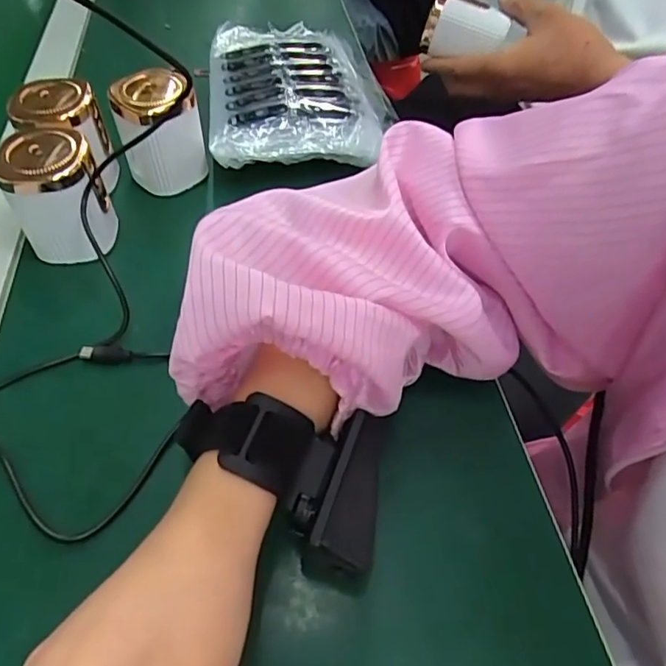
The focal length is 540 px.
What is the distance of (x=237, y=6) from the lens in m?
0.73

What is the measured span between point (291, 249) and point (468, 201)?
9.6 centimetres

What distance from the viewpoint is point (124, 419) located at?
304 mm

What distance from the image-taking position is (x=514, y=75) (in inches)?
19.45

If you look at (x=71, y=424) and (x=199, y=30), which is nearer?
(x=71, y=424)

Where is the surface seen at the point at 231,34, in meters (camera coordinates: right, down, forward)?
(-0.095, -0.280, 0.486)

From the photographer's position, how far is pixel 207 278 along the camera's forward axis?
224mm

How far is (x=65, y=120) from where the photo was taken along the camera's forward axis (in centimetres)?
35.1

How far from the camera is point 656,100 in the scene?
0.21m

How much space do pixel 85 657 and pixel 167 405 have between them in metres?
0.14

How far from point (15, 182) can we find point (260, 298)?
0.656 feet

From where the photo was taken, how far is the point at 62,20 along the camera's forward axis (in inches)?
25.58

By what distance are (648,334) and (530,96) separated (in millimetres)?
329

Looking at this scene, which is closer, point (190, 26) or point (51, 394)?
point (51, 394)

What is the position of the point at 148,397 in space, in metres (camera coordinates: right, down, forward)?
(-0.107, 0.037, 0.311)

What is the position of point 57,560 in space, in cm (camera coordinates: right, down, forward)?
(-12.8, 10.5, 25.4)

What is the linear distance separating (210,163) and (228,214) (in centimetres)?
17.0

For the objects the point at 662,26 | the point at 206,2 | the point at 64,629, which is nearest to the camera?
the point at 64,629

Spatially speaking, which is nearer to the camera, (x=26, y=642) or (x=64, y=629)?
(x=64, y=629)

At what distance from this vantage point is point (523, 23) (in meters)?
0.48

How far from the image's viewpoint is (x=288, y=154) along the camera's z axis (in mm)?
398

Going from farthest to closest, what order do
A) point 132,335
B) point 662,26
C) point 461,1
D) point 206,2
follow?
1. point 206,2
2. point 662,26
3. point 461,1
4. point 132,335

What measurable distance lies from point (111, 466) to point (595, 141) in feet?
0.93
